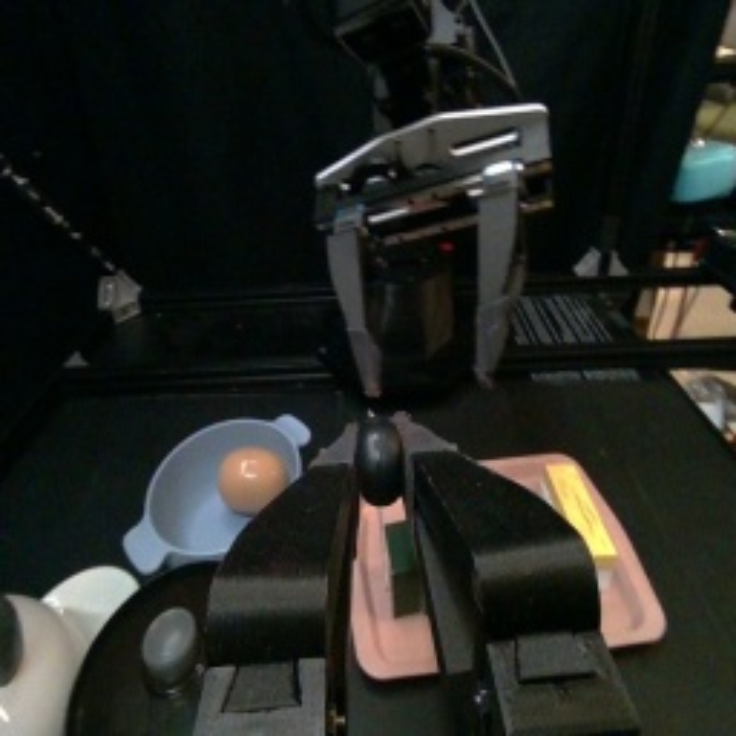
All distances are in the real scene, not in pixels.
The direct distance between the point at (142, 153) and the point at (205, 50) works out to 0.14 meters.
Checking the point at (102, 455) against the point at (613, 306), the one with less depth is the point at (102, 455).
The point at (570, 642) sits 0.07 meters from the camera.
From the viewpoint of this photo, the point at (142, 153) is 0.62 meters away.
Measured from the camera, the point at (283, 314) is 0.64 meters away.
